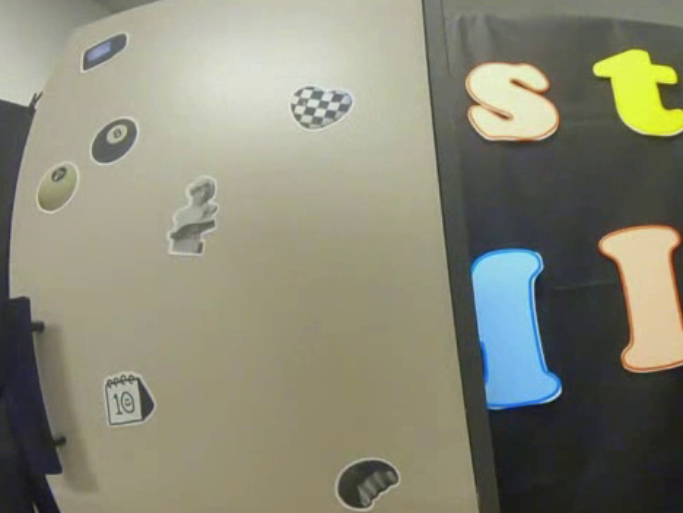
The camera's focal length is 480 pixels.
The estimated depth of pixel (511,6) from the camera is 37.7 inches.
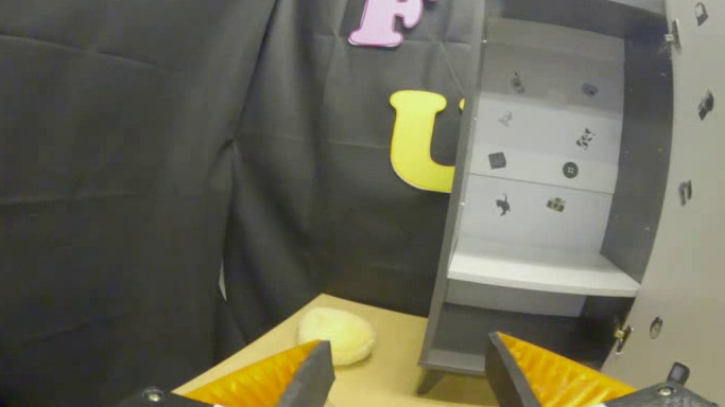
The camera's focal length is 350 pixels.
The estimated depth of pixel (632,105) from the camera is 21.6 inches.
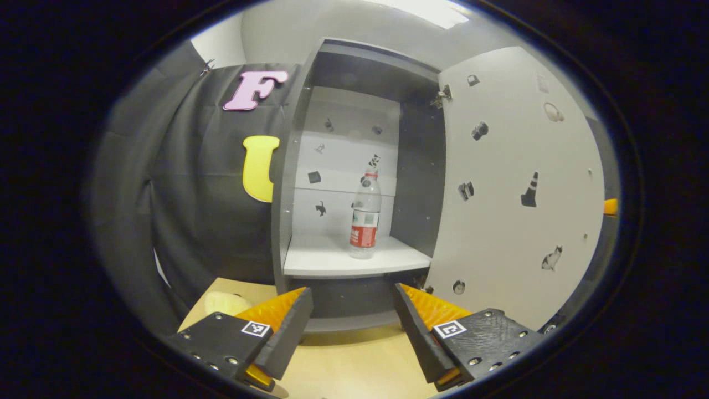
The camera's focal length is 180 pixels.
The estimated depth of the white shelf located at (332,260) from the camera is 14.9 inches.
